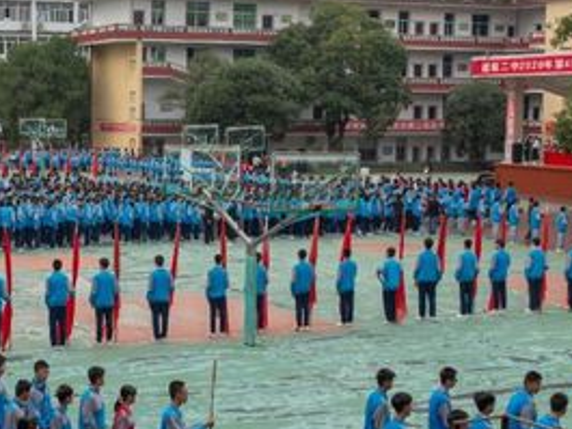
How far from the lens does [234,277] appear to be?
22594 mm

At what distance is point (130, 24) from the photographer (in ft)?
170

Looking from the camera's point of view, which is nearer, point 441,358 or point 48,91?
point 441,358

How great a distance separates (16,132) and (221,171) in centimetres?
2316

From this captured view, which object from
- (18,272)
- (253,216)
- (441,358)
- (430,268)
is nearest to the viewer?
(441,358)

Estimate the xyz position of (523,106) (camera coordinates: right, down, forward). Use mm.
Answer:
(9308, -4285, 48335)

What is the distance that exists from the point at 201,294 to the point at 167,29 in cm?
3258

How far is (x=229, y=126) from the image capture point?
4646cm

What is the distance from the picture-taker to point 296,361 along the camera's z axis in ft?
51.4

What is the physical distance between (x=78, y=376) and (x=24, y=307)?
17.6 feet

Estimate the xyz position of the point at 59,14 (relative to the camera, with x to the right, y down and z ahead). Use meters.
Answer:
(-13.64, -12.16, 70.14)

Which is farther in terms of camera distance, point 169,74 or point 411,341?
point 169,74

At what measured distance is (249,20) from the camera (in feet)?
178

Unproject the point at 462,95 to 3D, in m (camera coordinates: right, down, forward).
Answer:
(7.68, -5.22, 53.15)

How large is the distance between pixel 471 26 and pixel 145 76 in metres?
16.8

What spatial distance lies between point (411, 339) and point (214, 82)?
30.1m

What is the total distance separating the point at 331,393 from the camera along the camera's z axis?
1394cm

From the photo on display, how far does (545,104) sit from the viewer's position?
50.1m

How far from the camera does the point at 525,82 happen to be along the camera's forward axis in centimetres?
4352

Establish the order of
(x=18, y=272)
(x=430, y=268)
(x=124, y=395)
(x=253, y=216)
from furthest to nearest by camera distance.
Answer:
(x=253, y=216), (x=18, y=272), (x=430, y=268), (x=124, y=395)

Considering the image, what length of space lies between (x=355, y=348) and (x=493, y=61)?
92.0 ft

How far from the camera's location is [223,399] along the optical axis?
13434mm

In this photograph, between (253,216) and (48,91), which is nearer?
(253,216)
